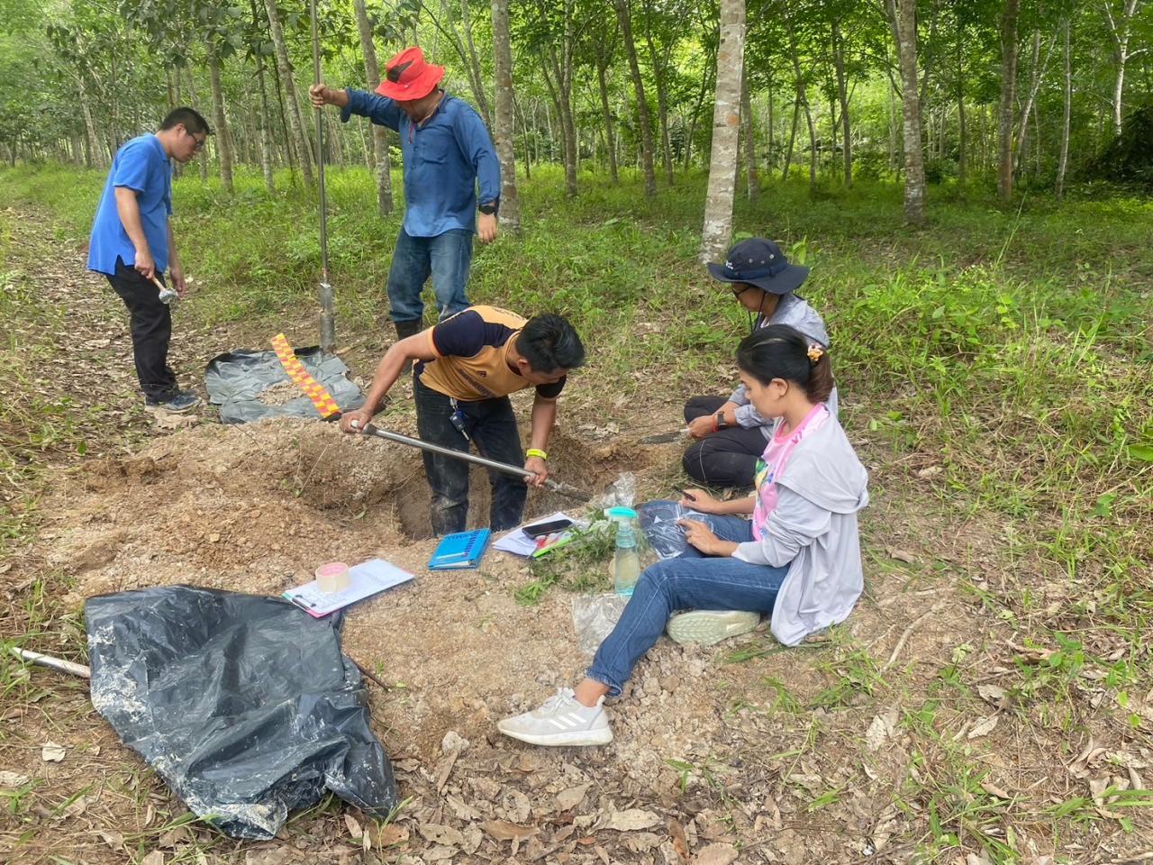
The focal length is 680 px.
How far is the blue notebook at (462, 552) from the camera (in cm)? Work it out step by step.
Opposite edges: (429, 569), (490, 531)
Actual span parallel to the image plane ≈ 34.8 cm
Span in the image = √((490 − 429)² + (569 − 531)²) = 72 px
Depth = focal length × actual span ÷ span in the image = 680 × 34.8 ÷ 72 = 328.7 cm
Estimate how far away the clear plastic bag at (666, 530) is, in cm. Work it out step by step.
Opposite edges: (637, 516), (703, 516)
Actual span parallel to the image plane ≈ 30.8 cm
Span in the image = 703 − 637 = 66 px
Depth = focal length × actual span ÷ span in the image = 680 × 30.8 ÷ 66 = 317.3 cm
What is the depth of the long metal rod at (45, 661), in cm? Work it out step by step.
Opposite edges: (9, 650), (91, 674)
Actual span parallel to the image plane ≈ 30.3 cm
Span in the image = √((91 − 9)² + (674 − 650)²) = 85 px
Depth = focal length × actual span ÷ span in the image = 680 × 30.3 ÷ 85 = 242.4 cm
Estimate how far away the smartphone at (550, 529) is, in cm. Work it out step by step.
Opposite edges: (524, 533), (571, 521)
Actual span parallel to the image plane ≈ 24.1 cm
Span in the image = √((571 − 524)² + (533 − 521)²) = 49 px
Depth = focal length × actual span ÷ span in the image = 680 × 24.1 ÷ 49 = 334.4 cm
